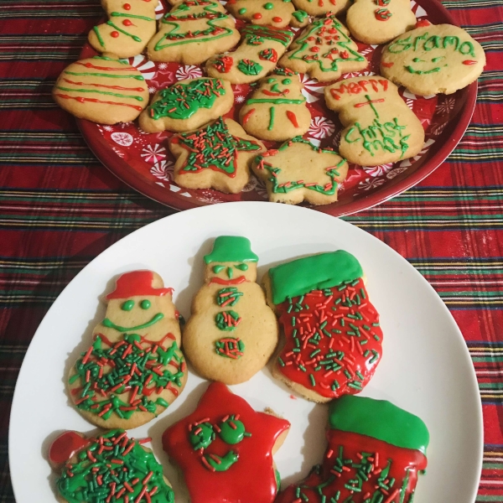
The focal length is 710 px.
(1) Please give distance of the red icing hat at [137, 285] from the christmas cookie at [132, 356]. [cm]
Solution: Roughly 4.3 centimetres.
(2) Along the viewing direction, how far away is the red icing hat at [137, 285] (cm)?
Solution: I'd estimate 41.5 centimetres.
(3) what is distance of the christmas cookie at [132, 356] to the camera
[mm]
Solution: It's roughly 398 millimetres from the lens.
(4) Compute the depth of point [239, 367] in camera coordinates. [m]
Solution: Close to 0.398 metres.
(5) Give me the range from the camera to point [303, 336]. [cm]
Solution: 40.2 centimetres or so.
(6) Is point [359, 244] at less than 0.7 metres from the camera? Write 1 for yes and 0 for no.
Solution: 1
